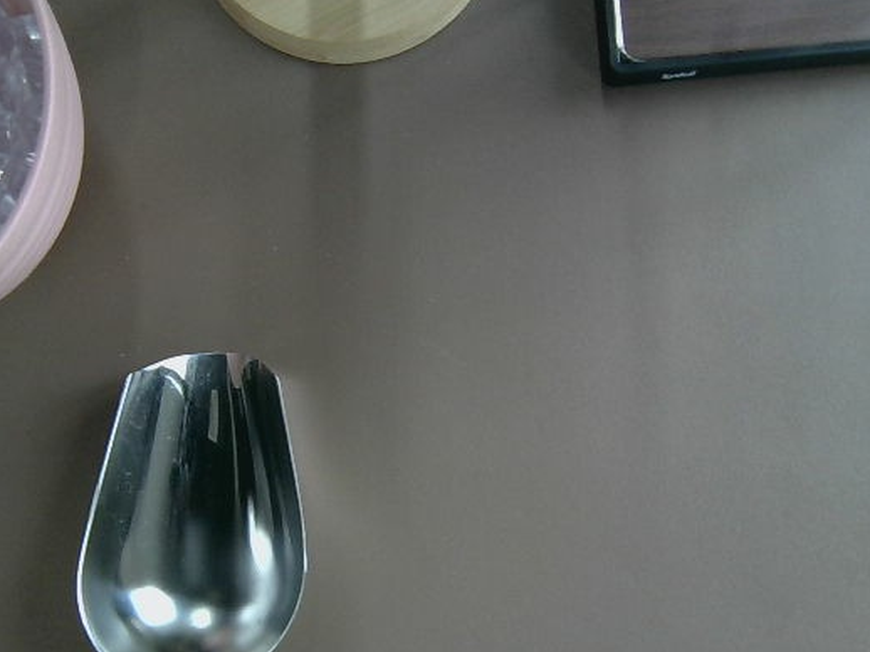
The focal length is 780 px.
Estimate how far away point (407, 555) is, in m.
0.371
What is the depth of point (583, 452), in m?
0.372
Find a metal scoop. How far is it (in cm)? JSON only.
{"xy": [193, 562], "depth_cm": 34.5}
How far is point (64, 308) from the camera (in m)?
0.375
